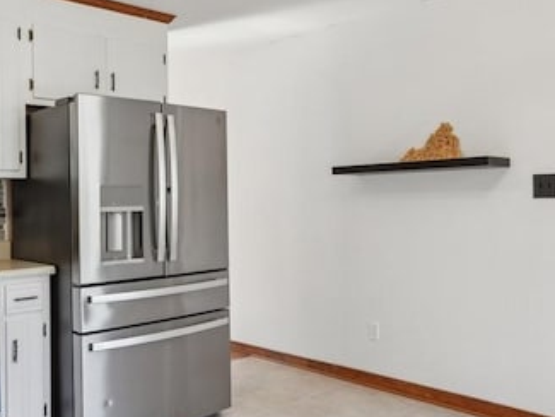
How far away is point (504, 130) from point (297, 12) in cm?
151

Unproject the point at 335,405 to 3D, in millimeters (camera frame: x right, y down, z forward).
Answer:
(352, 1185, 3761)

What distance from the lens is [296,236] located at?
4616mm

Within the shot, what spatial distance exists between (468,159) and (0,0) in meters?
2.62

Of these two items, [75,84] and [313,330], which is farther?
[313,330]

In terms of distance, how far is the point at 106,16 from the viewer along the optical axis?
3.73 meters

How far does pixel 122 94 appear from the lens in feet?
12.4

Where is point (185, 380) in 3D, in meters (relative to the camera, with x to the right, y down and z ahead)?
(-0.49, 0.92, 3.39)

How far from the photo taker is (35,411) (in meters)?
3.16

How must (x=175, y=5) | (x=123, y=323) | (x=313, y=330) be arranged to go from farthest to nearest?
(x=313, y=330)
(x=175, y=5)
(x=123, y=323)

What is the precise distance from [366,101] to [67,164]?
78.2 inches

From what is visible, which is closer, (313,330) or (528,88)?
(528,88)

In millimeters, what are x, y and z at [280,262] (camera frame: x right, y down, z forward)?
(30, 406, 4733)

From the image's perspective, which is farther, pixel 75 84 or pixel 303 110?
pixel 303 110

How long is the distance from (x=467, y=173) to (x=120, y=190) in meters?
1.93

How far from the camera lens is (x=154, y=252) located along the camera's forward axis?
325 centimetres

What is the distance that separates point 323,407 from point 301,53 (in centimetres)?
245

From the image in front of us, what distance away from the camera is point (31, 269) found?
10.2 ft

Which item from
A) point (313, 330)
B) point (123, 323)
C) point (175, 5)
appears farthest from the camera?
point (313, 330)

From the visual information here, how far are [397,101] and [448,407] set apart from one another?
1.89 metres

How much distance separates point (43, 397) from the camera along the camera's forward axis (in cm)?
320

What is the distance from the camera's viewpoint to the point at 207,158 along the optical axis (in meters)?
3.50

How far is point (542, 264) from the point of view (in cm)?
325
